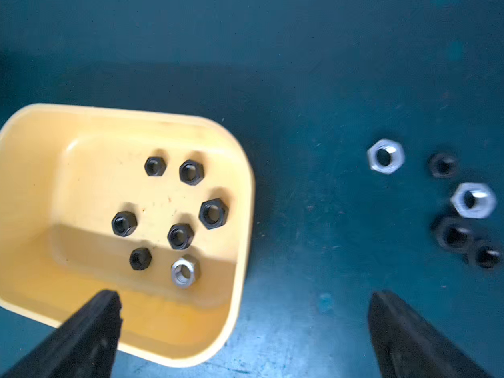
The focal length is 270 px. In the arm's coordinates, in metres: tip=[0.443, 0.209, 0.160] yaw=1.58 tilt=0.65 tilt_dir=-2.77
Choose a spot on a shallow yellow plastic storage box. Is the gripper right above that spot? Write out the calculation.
Shallow yellow plastic storage box: at (26, 191)
Spot straight below the gripper: (281, 243)
Gap right in the image: about -0.247 m
Gap up in the image: about 0.041 m
Image right, in the arm's axes = (cos(yaw), sin(yaw)) = (cos(1.58), sin(1.58)) = (-0.009, 1.000)
Image up, in the arm's axes = (-sin(yaw), cos(yaw)) = (-1.000, -0.009)
Move = gap right * image right + gap up * image up = -0.247 * (-0.009, 1.000) + 0.041 * (-1.000, -0.009) = (-0.039, -0.247) m
Target = tip + move = (0.443, 0.209) + (-0.039, -0.247) = (0.404, -0.038) m
Distance to move = sqrt((-0.039)^2 + (-0.247)^2) = 0.250 m
Lined up (within 0.02 m)? 0.250 >= 0.02, so no
